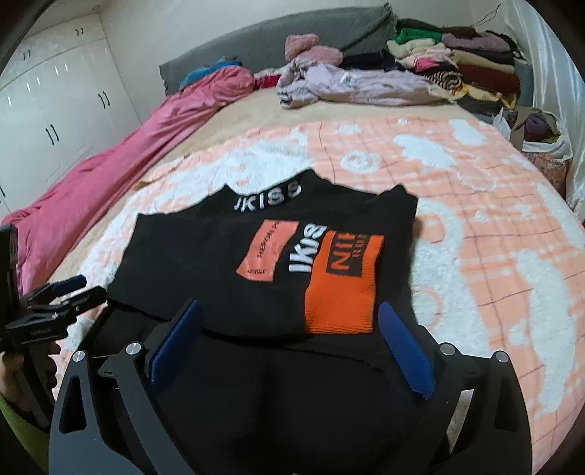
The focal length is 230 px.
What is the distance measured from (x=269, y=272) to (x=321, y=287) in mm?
49

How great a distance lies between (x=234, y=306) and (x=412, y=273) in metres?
0.156

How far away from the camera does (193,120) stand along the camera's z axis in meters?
0.863

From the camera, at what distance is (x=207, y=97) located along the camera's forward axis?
99.1cm

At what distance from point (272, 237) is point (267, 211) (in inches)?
2.46

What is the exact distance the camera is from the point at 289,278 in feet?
0.587

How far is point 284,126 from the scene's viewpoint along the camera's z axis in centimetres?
53.6

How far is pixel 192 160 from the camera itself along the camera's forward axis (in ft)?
1.779

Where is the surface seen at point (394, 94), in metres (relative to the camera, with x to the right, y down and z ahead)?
(0.308, -0.433, 0.510)

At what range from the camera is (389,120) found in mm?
436

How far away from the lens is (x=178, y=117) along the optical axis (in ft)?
2.595

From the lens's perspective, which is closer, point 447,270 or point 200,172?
point 447,270

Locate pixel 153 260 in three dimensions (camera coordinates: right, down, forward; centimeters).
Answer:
(-16.8, 2.5, 23.7)

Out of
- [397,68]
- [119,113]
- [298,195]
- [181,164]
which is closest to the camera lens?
[298,195]

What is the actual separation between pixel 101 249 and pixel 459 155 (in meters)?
0.727

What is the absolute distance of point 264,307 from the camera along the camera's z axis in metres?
0.165

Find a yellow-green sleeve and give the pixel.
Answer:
(30,433)

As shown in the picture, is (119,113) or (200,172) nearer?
(200,172)
